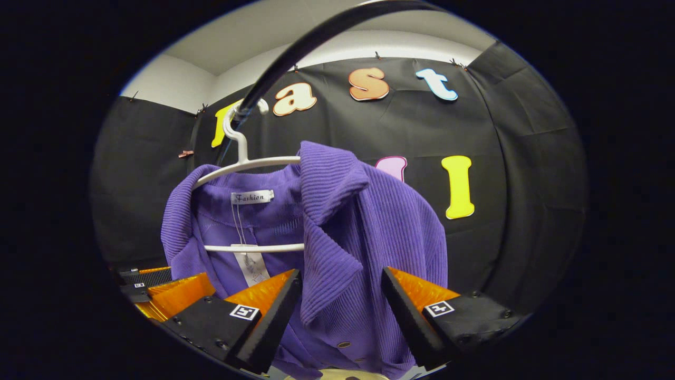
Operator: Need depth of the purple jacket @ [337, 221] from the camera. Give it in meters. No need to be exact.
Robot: Approx. 0.13 meters.
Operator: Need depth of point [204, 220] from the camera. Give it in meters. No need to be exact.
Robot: Approx. 0.16 meters.
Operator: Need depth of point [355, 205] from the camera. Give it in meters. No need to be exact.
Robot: Approx. 0.13 meters.
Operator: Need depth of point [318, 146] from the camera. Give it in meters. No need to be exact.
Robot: Approx. 0.15 meters.
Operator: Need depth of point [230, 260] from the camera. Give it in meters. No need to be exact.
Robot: Approx. 0.16 meters.
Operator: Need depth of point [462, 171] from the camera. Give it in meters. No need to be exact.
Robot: Approx. 0.54 meters.
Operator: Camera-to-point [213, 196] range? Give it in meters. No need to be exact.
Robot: Approx. 0.16 meters.
